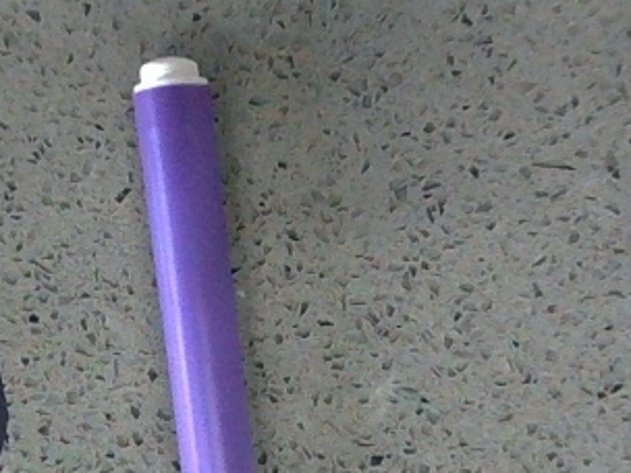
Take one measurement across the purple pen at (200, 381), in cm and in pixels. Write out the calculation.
Actual size: about 1.5 cm
Endpoints: (172, 385), (246, 375)
Size in the image = sqrt((246 - 172)^2 + (385 - 375)^2) = 75 px
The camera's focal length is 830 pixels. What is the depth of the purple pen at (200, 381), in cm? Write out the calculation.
Distance = focal length * actual size / size in the image = 830 * 1.5 / 75 = 16.6 cm
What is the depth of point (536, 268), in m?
0.168
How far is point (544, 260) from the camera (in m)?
0.167
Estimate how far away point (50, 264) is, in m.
0.175
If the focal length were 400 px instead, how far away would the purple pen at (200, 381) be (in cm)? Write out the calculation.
Distance = focal length * actual size / size in the image = 400 * 1.5 / 75 = 8.0 cm
